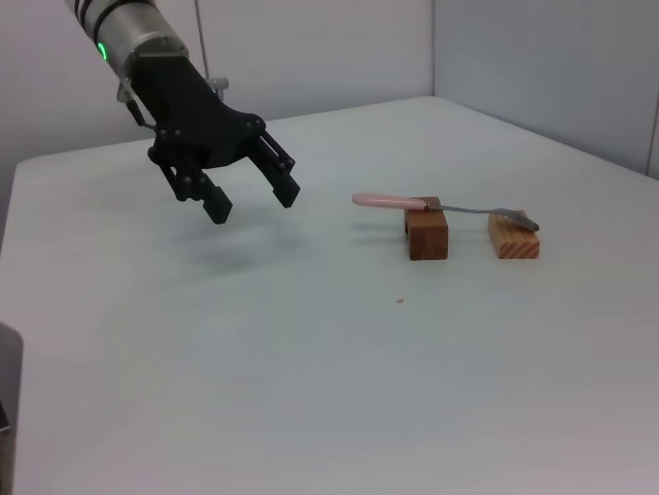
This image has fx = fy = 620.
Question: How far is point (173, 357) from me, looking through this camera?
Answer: 15.7 in

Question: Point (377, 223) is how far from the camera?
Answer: 22.2 in

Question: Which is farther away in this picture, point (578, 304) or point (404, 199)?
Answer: point (404, 199)

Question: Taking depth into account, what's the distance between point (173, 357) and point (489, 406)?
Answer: 7.7 in

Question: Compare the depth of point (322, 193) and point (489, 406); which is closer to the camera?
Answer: point (489, 406)

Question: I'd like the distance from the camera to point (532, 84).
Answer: 30.1 in

